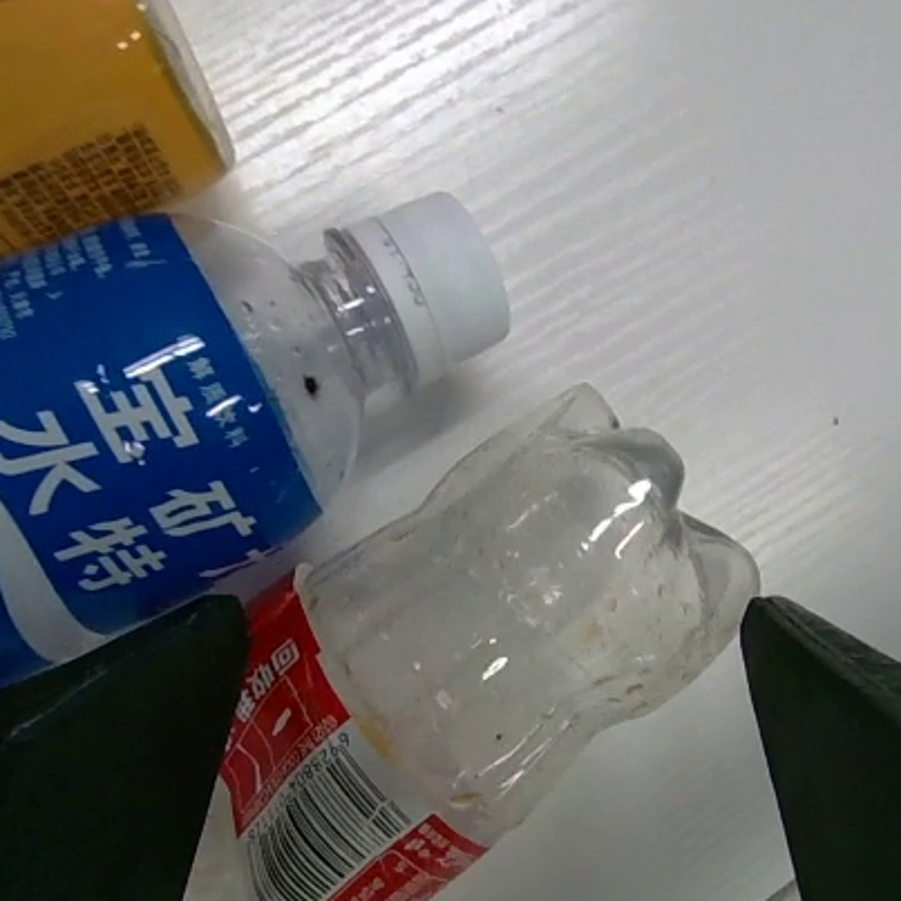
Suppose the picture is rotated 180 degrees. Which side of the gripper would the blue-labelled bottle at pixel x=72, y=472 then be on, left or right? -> right
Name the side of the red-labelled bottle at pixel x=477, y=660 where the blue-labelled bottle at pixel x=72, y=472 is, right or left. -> left
